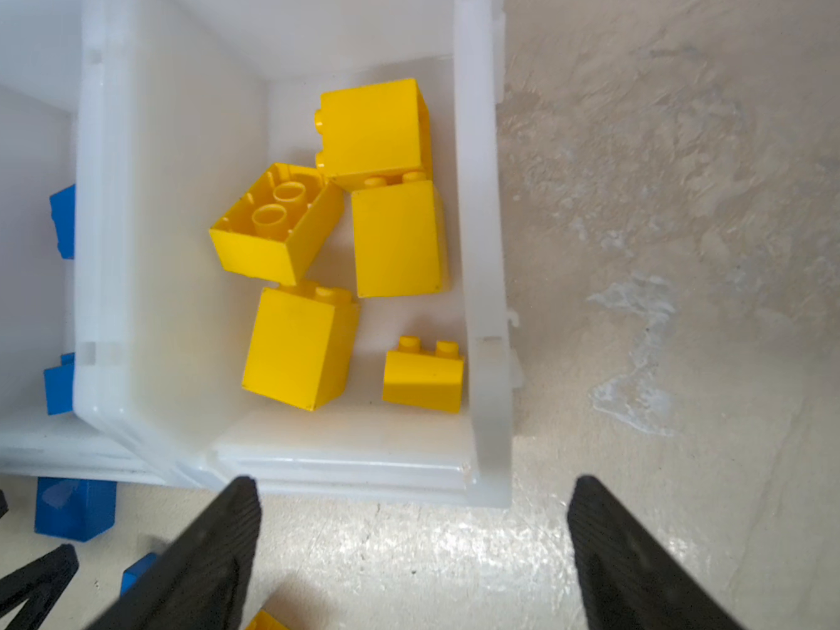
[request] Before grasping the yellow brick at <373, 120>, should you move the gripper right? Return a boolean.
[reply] False
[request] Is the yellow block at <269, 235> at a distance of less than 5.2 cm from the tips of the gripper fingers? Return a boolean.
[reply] False
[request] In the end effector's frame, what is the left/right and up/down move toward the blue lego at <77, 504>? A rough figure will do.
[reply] Left by 16 cm; down by 10 cm.
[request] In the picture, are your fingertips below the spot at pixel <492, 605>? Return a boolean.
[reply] False.
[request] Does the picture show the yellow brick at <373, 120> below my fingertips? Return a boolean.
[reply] False.
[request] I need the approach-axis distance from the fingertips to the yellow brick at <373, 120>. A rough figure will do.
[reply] Approximately 11 cm.
